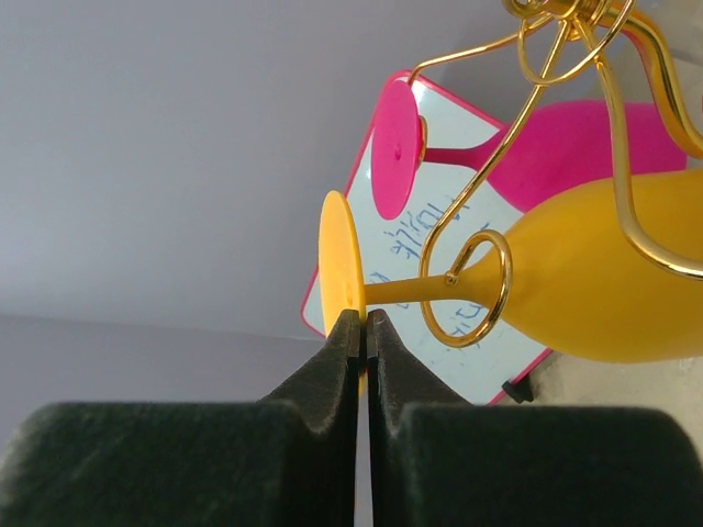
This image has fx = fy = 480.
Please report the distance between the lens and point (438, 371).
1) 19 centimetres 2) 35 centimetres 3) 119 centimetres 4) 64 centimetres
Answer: 4)
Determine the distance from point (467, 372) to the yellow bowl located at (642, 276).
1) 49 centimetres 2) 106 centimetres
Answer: 1)
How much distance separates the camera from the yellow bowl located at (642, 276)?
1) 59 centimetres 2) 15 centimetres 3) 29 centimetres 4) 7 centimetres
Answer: 2)
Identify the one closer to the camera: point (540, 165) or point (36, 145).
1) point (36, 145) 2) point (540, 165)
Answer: 2)
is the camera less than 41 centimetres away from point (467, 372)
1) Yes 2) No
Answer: 2)
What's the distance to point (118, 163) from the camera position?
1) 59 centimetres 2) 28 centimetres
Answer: 1)
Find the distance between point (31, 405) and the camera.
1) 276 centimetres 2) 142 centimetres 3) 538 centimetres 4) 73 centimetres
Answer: 4)
